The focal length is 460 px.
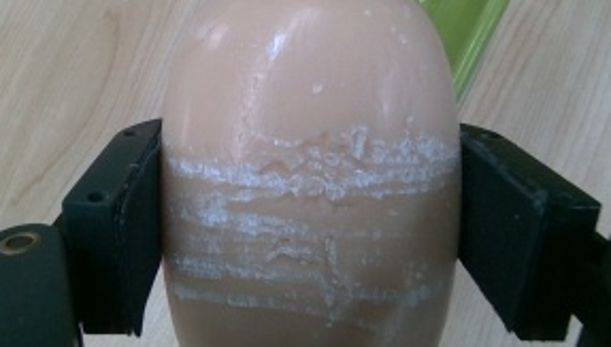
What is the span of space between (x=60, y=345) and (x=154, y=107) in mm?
163

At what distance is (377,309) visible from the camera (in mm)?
75

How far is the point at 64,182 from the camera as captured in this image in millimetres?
197

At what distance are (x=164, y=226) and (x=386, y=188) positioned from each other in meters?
0.04

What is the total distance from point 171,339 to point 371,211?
155 mm

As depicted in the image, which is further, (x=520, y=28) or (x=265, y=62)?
(x=520, y=28)

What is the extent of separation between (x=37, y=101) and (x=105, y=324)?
16.8 centimetres

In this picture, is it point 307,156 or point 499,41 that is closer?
point 307,156

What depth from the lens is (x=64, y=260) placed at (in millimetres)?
62

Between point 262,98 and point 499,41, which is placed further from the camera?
point 499,41

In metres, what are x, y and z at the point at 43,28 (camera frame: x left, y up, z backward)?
(0.121, 0.067, -0.199)

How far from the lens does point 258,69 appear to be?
0.235ft

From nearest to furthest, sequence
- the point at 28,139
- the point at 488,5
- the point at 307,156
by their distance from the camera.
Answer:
the point at 307,156, the point at 488,5, the point at 28,139

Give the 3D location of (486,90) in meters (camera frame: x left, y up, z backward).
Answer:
(-0.075, 0.035, -0.200)

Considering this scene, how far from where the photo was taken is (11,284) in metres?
0.06

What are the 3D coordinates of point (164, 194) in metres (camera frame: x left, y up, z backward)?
(0.025, -0.004, -0.079)

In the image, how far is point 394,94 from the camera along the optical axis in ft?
0.24

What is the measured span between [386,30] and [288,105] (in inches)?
0.81

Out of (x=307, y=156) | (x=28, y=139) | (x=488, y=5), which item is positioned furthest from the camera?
(x=28, y=139)

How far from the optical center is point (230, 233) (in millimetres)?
73

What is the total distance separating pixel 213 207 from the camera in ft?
0.24

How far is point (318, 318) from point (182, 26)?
16.4cm

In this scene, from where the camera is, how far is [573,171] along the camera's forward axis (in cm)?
19.9
